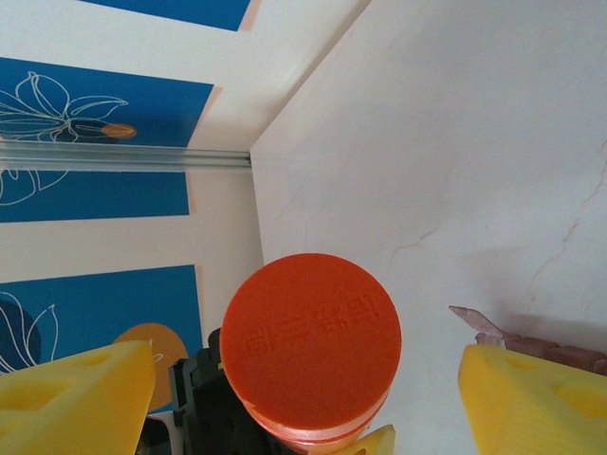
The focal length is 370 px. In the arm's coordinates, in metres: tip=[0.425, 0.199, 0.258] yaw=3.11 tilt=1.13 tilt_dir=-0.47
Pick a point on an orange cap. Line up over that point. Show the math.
Orange cap: at (310, 341)
Spot straight below the gripper: (306, 360)
Offset right in the picture ≈ 0.000 m
Offset up in the picture ≈ 0.004 m
Picture right, in the arm's axes = (cos(yaw), sin(yaw)) = (cos(3.11), sin(3.11)) = (-1.000, 0.032)
Picture up, in the arm's axes = (-sin(yaw), cos(yaw)) = (-0.032, -1.000)
Move = offset right * picture right + offset up * picture up = 0.000 * (-1.000, 0.032) + 0.004 * (-0.032, -1.000) = (0.000, -0.004) m
Target = tip + move = (0.425, 0.199) + (0.000, -0.004) = (0.425, 0.195) m
Distance to move = sqrt(0.000^2 + (-0.004)^2) = 0.004 m
Lined up before the move (within 0.02 m)? 0.004 < 0.02, so yes
